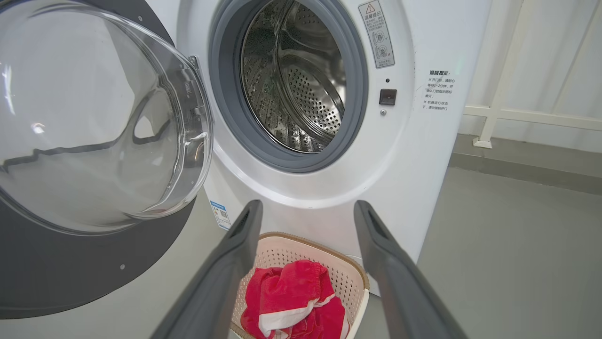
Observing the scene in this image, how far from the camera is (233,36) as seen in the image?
1.481 feet

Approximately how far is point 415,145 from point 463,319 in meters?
0.450

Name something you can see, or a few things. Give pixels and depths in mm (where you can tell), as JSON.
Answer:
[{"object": "slanting white post", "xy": [498, 80], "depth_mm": 942}, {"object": "darker grey strip", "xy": [518, 165], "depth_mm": 902}, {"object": "white wall", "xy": [555, 46]}, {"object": "white rail", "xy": [540, 118], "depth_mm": 923}]

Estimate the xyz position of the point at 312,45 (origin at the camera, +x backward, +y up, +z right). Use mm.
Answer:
(-685, 424, 39)

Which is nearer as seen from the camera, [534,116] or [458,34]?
[458,34]

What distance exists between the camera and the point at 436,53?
0.875ft

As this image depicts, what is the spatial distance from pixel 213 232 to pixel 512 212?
3.444 ft

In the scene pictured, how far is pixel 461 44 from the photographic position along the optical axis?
9.89 inches

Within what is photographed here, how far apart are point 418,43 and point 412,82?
0.047 meters

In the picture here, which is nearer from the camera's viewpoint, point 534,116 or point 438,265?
point 438,265

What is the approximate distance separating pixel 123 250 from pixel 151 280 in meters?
0.423

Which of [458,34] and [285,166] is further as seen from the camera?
[285,166]

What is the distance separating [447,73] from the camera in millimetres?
270

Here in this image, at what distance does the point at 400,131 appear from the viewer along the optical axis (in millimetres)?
348

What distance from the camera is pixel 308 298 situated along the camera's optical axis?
17.66 inches

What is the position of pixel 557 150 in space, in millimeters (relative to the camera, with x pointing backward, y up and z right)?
(-952, 165, 1130)

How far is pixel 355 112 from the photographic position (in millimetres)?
367

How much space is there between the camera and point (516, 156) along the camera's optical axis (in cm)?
94.0
